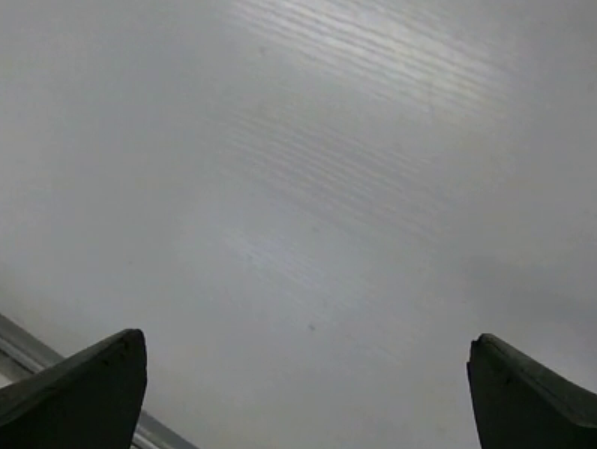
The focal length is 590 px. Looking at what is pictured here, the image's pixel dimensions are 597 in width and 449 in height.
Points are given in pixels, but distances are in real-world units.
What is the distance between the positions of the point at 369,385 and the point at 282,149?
0.499 ft

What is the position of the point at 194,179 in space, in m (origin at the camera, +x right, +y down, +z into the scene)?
(-0.067, -0.028, 0.387)

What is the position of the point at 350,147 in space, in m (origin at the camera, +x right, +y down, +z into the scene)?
(0.029, -0.043, 0.336)

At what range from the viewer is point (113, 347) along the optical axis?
12.9cm

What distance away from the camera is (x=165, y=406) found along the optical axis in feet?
1.426

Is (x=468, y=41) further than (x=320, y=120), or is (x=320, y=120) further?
(x=320, y=120)

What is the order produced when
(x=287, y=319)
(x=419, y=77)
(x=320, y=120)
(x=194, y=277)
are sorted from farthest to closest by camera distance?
(x=194, y=277) > (x=287, y=319) > (x=320, y=120) > (x=419, y=77)

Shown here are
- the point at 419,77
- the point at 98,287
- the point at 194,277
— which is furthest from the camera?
the point at 98,287

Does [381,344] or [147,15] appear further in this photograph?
[147,15]

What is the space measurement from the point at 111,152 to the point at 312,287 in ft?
0.561

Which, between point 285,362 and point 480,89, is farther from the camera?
point 285,362

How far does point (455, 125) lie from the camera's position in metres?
0.308

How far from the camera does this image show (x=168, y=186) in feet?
1.303

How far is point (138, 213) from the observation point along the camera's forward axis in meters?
0.413

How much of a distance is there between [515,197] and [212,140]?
0.611 ft

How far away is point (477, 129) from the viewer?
0.303m

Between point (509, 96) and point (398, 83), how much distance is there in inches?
2.29

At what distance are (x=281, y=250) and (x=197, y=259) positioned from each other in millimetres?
65

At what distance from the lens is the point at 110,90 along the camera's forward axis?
1.333 ft

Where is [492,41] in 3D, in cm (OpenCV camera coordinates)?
(9.6, -9.0, 29.3)

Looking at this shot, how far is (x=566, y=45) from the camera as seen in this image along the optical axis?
27.9cm

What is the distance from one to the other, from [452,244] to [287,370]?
139 mm

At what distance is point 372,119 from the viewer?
32.7 cm
